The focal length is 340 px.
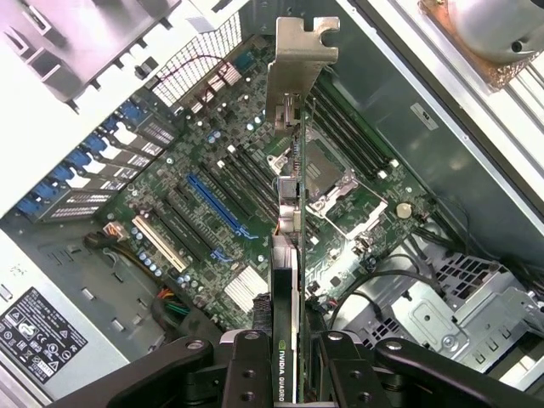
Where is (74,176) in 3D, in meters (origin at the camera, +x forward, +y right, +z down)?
(0.303, -0.180, -0.029)

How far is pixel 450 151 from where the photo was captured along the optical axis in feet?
0.996

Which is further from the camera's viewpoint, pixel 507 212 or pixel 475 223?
pixel 475 223

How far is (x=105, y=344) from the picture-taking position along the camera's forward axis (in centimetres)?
27.1

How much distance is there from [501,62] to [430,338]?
0.363 meters

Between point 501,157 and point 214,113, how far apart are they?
30.1 cm

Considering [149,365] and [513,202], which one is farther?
[513,202]

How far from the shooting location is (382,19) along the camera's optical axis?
0.266 meters

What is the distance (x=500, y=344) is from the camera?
346 millimetres

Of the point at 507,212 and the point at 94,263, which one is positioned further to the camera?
the point at 94,263

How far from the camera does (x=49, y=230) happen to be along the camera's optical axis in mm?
318

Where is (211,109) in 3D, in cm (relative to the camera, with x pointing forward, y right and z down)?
(40.6, -7.3, -12.0)

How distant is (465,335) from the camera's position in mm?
345

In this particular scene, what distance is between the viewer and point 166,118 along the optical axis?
35.7cm

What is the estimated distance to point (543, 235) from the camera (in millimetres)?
279

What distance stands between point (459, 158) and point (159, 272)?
34.8 cm

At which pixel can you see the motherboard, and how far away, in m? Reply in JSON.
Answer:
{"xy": [212, 171], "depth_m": 0.413}

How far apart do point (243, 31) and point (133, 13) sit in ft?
0.562

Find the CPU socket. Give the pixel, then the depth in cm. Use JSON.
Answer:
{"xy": [327, 174], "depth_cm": 41.6}

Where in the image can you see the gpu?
[287, 256]
